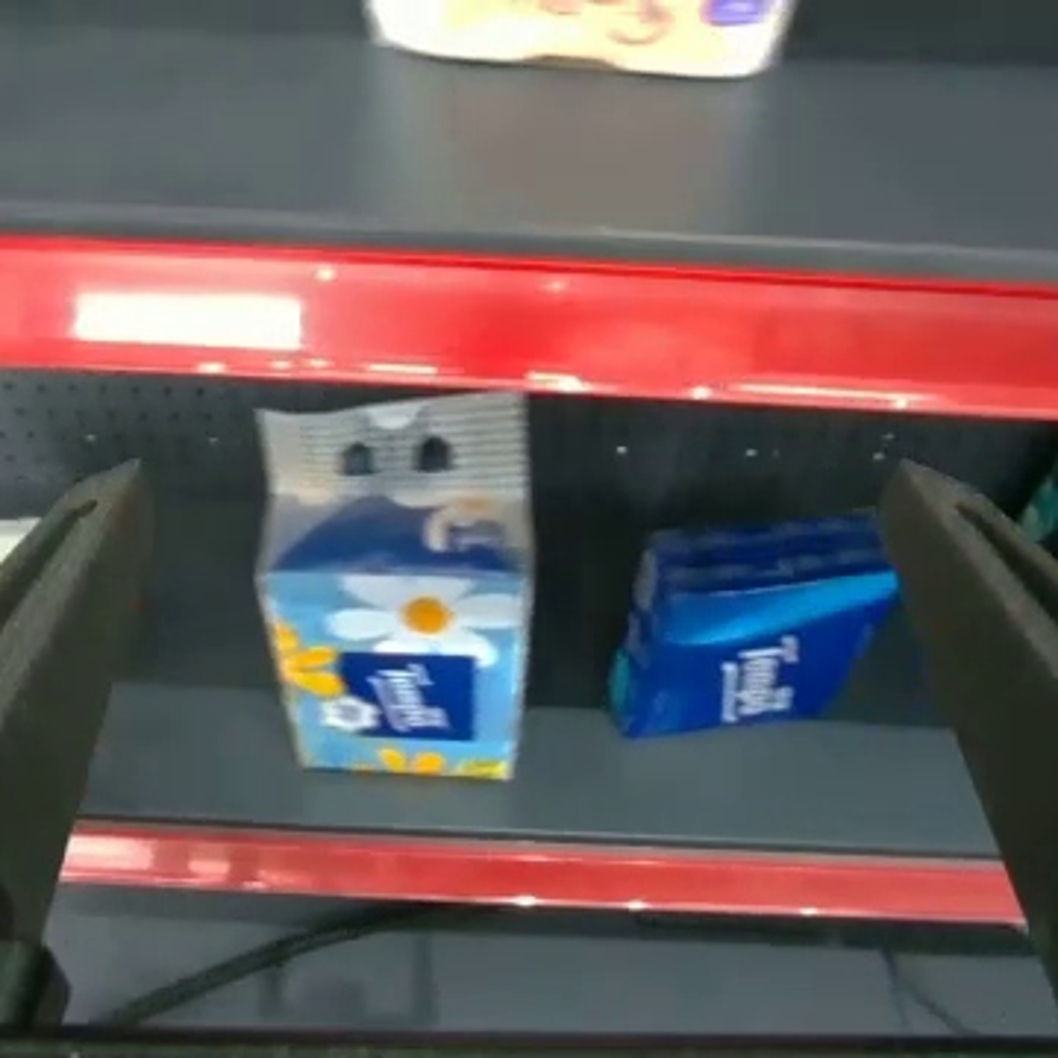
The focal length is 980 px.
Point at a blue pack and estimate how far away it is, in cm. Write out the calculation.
Position in the image: (750, 636)
Edges: (627, 636), (888, 611)
Span in pixels = sqrt((888 - 627)^2 + (636 - 611)^2) = 262 px
Actual span ≈ 16.0 cm
Depth = focal length * actual span / span in pixels = 980 * 16.0 / 262 = 59.8 cm
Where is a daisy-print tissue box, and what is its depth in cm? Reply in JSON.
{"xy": [401, 603], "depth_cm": 51.6}
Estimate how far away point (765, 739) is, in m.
0.681
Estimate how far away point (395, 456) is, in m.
0.514
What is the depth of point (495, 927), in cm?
100.4
